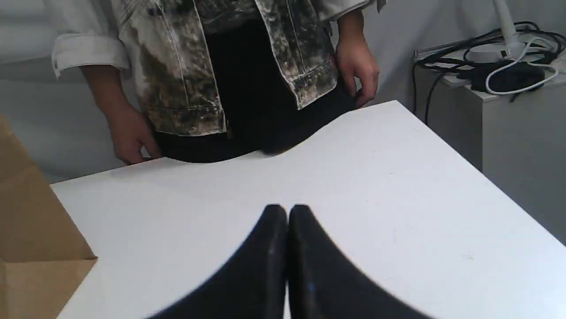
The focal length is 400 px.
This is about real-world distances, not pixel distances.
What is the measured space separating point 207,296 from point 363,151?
0.522 m

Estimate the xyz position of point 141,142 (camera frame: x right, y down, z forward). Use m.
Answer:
(-0.256, 0.009, 0.712)

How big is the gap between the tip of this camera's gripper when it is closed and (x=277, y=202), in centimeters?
38.7

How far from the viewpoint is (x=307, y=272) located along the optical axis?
0.078m

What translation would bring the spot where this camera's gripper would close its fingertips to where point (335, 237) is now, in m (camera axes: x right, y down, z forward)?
(0.051, 0.076, 0.304)

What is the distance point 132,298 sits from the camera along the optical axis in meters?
0.406

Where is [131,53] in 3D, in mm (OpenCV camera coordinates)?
(-256, -138, 666)

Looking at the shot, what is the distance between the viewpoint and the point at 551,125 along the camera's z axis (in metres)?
1.036

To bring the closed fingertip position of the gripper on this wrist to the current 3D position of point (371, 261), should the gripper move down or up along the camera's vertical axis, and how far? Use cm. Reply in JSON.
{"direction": "down", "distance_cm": 8.9}

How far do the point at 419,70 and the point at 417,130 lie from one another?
763mm

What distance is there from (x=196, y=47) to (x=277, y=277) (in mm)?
572

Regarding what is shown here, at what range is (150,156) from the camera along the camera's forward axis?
28.41 inches

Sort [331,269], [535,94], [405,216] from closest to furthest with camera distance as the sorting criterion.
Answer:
[331,269], [405,216], [535,94]

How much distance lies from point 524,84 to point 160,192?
889 mm

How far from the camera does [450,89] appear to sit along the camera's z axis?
44.76 inches

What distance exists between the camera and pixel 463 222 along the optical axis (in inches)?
16.01

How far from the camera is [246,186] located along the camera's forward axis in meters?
0.555

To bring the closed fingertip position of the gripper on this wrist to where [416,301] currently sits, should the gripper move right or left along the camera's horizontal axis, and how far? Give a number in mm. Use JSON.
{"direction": "right", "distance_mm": 108}

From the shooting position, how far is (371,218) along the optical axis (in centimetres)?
44.1

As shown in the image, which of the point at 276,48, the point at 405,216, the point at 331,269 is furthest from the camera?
the point at 276,48

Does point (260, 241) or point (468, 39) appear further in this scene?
point (468, 39)

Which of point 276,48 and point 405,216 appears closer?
point 405,216

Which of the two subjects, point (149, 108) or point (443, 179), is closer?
point (443, 179)

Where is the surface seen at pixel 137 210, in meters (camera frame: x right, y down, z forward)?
(-0.206, 0.101, 0.558)

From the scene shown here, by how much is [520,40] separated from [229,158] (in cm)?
91.8

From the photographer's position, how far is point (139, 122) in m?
0.705

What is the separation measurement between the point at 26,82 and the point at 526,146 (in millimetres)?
1157
